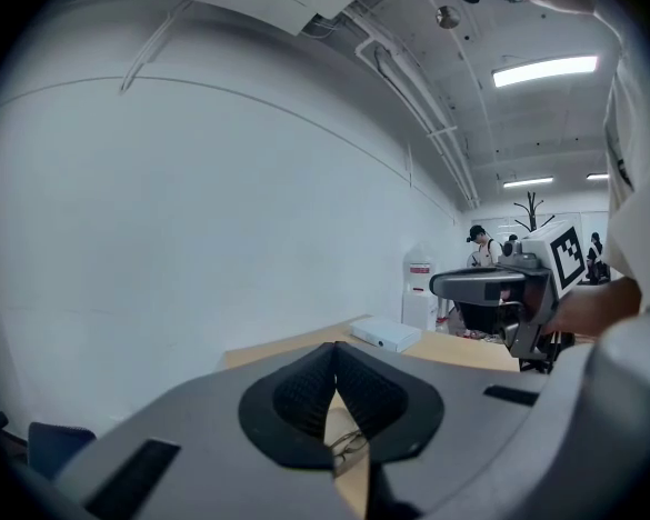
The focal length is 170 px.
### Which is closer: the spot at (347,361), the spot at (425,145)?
spot at (347,361)

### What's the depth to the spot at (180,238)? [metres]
0.581

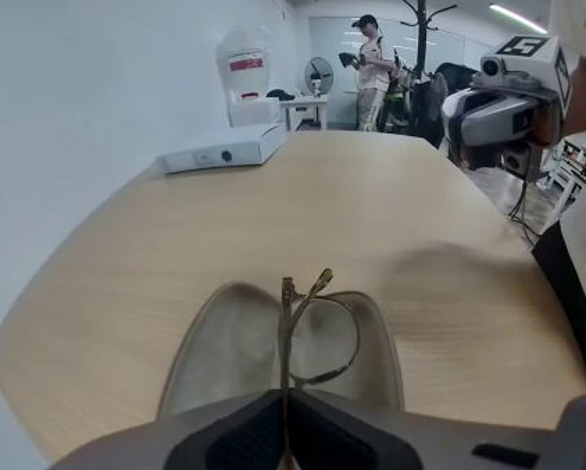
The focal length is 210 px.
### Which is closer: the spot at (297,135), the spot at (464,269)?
spot at (464,269)

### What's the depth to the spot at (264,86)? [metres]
1.320

